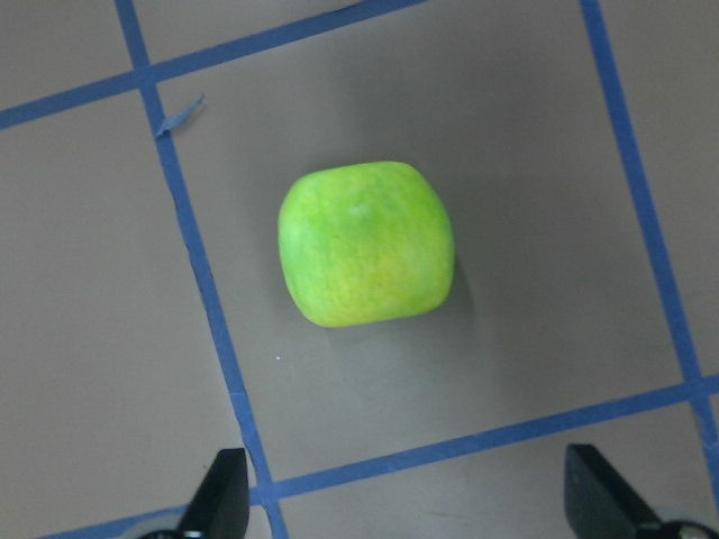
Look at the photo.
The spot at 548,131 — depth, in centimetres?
26.4
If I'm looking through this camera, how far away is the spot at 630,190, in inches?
10.5
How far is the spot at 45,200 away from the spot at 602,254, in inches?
11.7
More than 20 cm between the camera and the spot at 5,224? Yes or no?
Yes
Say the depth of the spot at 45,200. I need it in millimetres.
285
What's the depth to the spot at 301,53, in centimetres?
27.0
